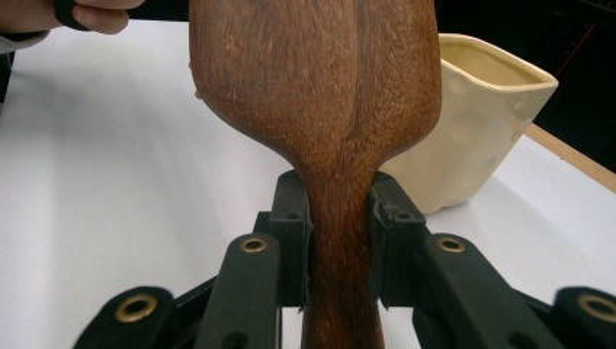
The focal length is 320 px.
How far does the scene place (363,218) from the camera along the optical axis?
8.5 centimetres

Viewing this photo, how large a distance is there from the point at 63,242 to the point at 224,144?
12.8 cm

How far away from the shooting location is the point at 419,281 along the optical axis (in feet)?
0.230

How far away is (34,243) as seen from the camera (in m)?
0.173

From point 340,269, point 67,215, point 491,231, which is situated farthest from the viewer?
point 491,231

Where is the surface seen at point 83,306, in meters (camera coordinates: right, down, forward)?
(-0.111, 0.065, 0.155)

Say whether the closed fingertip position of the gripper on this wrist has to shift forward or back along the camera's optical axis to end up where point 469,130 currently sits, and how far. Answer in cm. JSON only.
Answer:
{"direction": "forward", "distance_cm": 7.2}

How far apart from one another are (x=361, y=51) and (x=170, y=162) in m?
0.194

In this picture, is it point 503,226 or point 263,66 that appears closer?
point 263,66

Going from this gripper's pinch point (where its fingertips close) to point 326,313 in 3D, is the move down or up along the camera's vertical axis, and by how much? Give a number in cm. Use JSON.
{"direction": "down", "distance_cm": 2.8}

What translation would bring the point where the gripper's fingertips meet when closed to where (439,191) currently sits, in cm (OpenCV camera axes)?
(8.3, 0.5, 10.7)

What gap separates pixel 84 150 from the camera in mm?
231

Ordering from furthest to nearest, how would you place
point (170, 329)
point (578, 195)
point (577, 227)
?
point (578, 195)
point (577, 227)
point (170, 329)

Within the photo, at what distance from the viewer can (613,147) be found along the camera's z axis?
48.88 inches

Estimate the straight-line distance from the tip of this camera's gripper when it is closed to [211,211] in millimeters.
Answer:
124

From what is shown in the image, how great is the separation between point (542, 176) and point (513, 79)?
5.98 inches

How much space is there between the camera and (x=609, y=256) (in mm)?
249

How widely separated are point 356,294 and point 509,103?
15.5cm

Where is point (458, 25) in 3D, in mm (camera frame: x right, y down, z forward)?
(673, -664, 1400)

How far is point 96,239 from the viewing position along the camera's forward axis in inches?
7.15

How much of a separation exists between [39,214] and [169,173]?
7.7cm

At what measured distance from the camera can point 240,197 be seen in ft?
0.739

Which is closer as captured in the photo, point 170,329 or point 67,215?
point 170,329

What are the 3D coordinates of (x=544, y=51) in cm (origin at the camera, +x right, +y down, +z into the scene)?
(106.4, -55.1, 140.8)

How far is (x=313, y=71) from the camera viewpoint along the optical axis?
0.283 ft

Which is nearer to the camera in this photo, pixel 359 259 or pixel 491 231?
pixel 359 259

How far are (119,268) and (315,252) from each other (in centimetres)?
14.2
